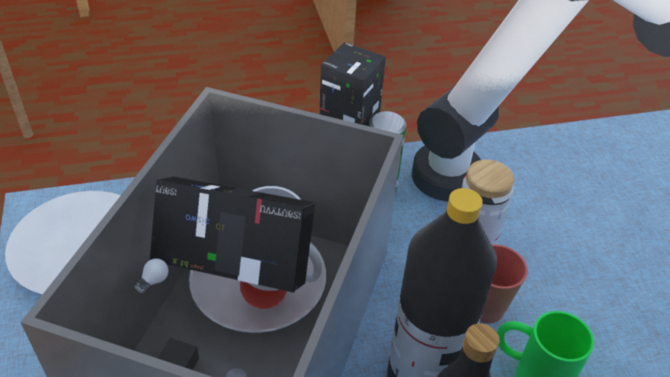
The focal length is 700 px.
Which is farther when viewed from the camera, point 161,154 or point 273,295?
point 273,295

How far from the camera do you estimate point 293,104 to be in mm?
2294

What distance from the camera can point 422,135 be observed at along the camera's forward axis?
1.030 m

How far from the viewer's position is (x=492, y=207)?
2.944 ft

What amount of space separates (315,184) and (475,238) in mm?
329

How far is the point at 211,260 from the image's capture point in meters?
0.752

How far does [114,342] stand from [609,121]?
89.9 cm

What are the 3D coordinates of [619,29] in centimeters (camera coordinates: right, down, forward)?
(109.4, -61.1, 270.1)

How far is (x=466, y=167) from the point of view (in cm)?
106.4

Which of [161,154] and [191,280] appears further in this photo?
[191,280]

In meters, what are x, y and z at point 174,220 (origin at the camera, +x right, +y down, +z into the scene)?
(-0.173, 0.034, 0.759)

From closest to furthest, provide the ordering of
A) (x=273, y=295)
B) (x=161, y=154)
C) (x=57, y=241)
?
(x=161, y=154)
(x=273, y=295)
(x=57, y=241)

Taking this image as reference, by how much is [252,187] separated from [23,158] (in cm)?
134.7

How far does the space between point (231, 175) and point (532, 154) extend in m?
0.505

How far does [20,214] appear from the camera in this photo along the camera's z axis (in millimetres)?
1023

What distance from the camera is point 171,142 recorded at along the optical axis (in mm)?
820

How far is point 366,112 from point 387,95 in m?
1.373

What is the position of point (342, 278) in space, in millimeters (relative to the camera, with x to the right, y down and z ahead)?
(8, 88, 685)

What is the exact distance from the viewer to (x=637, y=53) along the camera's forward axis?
101.86 inches

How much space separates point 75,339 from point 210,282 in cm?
30.6

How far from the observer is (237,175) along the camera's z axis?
0.976 meters

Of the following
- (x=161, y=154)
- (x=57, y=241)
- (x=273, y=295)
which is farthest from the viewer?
(x=57, y=241)
